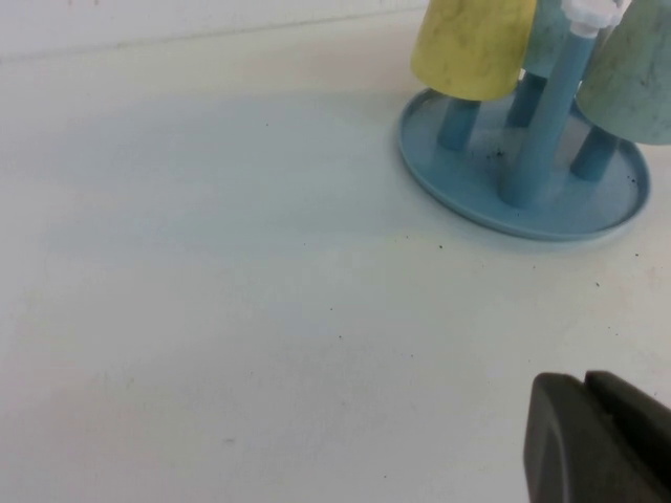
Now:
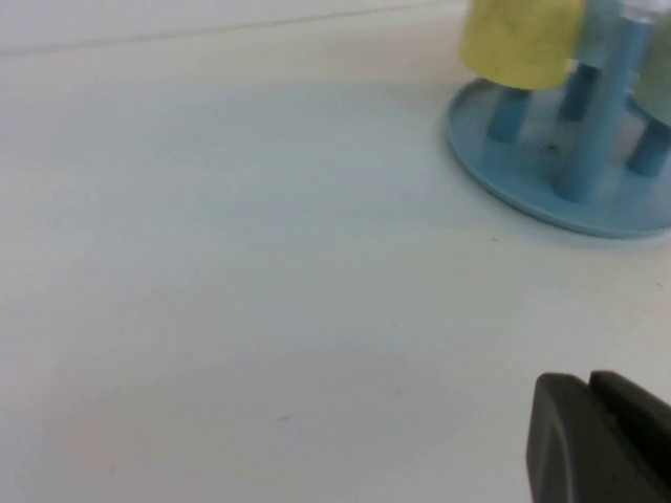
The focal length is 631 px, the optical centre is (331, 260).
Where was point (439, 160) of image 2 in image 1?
[393, 167]
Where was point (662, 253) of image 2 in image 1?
[603, 255]
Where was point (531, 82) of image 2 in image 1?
[479, 93]
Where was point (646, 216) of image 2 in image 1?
[588, 220]
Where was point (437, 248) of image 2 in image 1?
[392, 255]
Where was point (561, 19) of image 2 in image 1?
[506, 33]
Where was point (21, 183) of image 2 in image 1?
out of view
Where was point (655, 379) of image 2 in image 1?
hidden
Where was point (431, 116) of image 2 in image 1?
[384, 123]
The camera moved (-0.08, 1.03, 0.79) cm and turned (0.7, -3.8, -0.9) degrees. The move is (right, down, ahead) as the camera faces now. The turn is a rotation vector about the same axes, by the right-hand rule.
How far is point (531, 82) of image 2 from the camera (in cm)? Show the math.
Match in image 1: (479, 93)
Lens distortion: small
Corrected for the turn = (479, 93) rotated by (-0.7, 3.8, 0.9) degrees = (526, 101)
Shift in y = 101 - 82 = 19 px
Pixels from centre = 101 - 260 = -159 px
Depth = (focal length · move down - pixels from centre · move ahead) / shift = (631 · 1.03 - (-159) · 0.79) / 19 = (649.93 - (-125.61)) / 19 = 775.54 / 19 = 40.8 cm
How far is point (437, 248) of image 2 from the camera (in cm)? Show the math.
Match in image 1: (392, 255)
Lens distortion: small
Corrected for the turn = (392, 255) rotated by (-0.7, 3.8, 0.9) degrees = (435, 264)
Shift in y = 264 - 248 = 16 px
Pixels from centre = 264 - 260 = 4 px
Depth = (focal length · move down - pixels from centre · move ahead) / shift = (631 · 1.03 - 4 · 0.79) / 16 = (649.93 - 3.16) / 16 = 646.77 / 16 = 40.4 cm
